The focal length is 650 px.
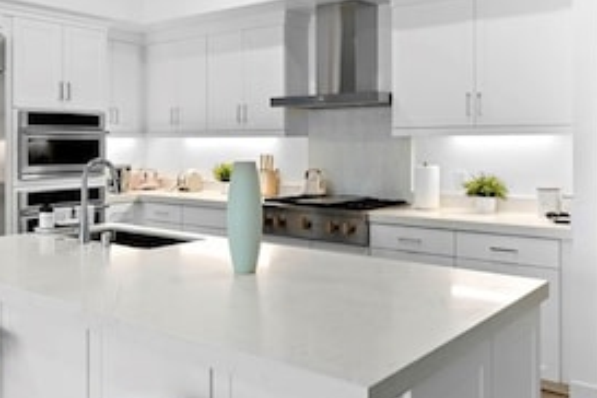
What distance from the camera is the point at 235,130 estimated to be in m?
5.29

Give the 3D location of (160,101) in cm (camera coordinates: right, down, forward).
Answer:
(-127, -90, 584)

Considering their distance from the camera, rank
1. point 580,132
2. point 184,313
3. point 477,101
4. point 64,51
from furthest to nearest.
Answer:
1. point 64,51
2. point 477,101
3. point 580,132
4. point 184,313

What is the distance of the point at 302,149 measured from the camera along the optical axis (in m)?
5.40

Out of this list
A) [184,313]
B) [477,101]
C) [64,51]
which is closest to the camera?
[184,313]

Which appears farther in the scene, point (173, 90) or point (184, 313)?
point (173, 90)

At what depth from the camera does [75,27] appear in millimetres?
5006

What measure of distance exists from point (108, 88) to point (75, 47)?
0.55m

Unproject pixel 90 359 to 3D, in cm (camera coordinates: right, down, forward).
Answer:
(-67, 51, 210)

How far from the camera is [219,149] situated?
5.97m

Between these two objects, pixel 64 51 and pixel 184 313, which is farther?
pixel 64 51

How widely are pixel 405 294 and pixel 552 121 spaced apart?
91.0 inches

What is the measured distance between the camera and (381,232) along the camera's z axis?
4206 millimetres

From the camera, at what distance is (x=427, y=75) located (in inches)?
167

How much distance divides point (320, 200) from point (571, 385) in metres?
2.06

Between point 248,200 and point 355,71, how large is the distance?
2839mm

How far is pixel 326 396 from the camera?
1255 millimetres

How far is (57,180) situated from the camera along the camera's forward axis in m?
4.92

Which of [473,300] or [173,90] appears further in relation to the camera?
[173,90]

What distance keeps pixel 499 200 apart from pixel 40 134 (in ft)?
10.8

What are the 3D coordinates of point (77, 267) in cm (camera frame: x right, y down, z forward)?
(-76, 23, 220)

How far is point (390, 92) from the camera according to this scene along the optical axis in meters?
4.54

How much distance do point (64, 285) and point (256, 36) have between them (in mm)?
3558
